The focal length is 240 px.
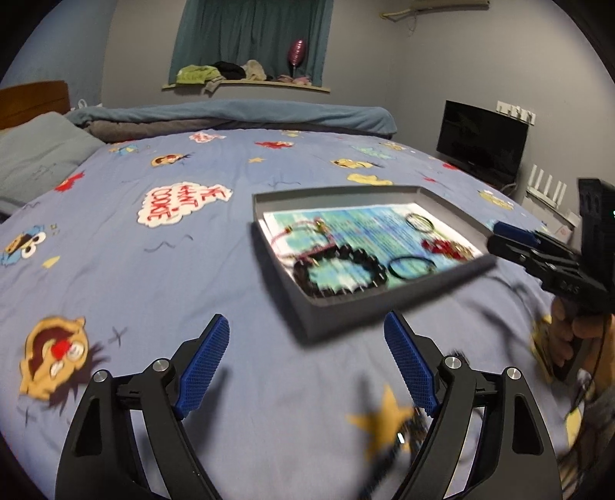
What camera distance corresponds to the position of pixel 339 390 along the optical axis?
0.424 ft

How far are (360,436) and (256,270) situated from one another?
0.539 feet

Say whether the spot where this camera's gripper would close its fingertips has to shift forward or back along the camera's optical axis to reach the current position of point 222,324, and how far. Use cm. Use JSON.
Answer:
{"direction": "back", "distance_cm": 2.4}

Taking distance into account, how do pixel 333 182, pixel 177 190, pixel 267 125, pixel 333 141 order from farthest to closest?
pixel 267 125 → pixel 333 141 → pixel 333 182 → pixel 177 190

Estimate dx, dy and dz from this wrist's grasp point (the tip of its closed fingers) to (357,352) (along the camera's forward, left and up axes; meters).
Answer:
(0.021, -0.034, -0.033)

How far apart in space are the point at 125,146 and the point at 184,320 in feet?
2.720

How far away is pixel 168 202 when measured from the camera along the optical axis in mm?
306

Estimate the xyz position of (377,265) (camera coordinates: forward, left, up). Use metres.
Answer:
(0.218, -0.065, -0.011)

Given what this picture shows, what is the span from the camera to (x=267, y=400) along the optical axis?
11.9 cm

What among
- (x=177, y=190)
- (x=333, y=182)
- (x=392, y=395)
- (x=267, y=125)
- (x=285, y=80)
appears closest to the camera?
(x=392, y=395)

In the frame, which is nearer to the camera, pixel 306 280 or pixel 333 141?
pixel 306 280

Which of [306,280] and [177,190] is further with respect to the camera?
[177,190]

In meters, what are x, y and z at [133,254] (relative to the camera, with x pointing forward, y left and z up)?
(0.206, 0.188, 0.000)

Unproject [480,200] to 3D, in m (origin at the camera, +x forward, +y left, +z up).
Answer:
(0.497, -0.457, 0.143)

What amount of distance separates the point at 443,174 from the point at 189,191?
73.9 cm

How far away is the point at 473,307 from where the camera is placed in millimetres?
189

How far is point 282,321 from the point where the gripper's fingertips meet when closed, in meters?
0.050

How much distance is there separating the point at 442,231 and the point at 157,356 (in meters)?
0.377

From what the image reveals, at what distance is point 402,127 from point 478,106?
35.60 inches

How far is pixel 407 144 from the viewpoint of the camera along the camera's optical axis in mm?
1992

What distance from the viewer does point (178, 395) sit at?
0.193 feet

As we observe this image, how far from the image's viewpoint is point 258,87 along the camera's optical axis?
176.8cm

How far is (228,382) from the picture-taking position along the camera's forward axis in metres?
0.125

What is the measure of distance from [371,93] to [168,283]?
8.950 feet

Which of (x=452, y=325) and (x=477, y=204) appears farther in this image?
(x=477, y=204)

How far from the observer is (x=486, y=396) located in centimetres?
5.4

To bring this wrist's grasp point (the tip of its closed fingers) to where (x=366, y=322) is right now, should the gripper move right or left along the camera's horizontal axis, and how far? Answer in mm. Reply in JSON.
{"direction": "right", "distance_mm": 45}
